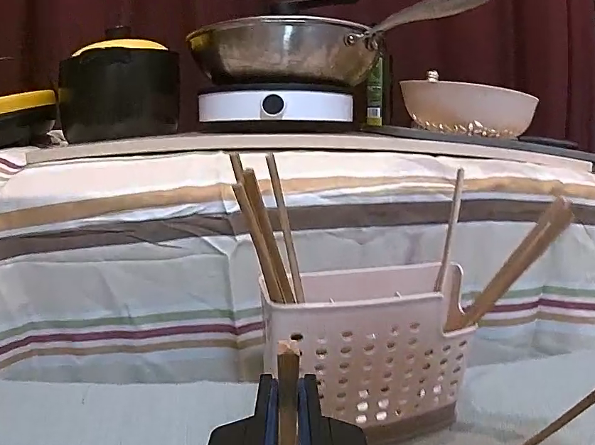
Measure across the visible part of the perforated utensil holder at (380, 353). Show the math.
True span ≈ 15.7 cm
Edge pixels: (364, 269), (378, 442)
Apparent span = √((378 - 364)² + (442 - 269)²) = 174 px
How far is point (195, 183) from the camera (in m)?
0.499
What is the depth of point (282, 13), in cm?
63.1
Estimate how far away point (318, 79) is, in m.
0.588
